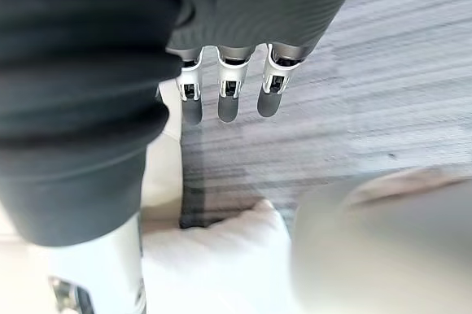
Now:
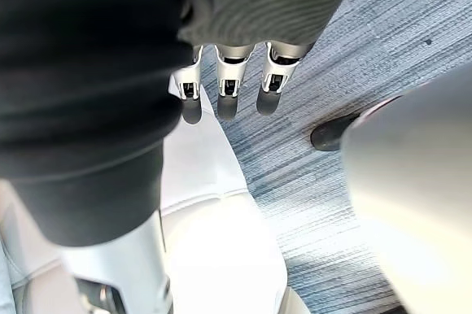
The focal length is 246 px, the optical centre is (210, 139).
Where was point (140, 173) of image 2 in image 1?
on the gripper
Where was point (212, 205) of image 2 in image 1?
hidden
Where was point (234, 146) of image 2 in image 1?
[189, 172]
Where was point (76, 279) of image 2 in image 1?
on the gripper
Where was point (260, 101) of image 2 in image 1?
on the gripper
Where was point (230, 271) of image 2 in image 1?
hidden
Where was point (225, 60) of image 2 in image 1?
on the gripper
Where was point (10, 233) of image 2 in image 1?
out of view
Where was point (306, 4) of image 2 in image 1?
on the gripper
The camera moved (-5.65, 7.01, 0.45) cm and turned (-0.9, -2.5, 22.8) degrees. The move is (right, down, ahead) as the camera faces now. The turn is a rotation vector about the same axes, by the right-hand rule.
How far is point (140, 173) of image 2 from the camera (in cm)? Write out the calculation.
Match in image 1: it moves with the camera, so can't triangulate
Depth by eye ≈ 6.3 cm
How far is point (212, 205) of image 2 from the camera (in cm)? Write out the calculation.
Match in image 1: hidden, so can't triangulate
Depth by eye ≈ 35.8 cm
